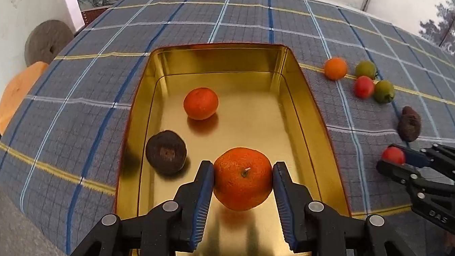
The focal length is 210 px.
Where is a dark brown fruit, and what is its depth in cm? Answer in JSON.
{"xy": [166, 153], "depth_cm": 18.0}
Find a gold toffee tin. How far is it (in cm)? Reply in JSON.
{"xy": [295, 100], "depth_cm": 24.5}
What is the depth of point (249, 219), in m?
0.172
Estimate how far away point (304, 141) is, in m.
0.228
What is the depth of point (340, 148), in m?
0.225
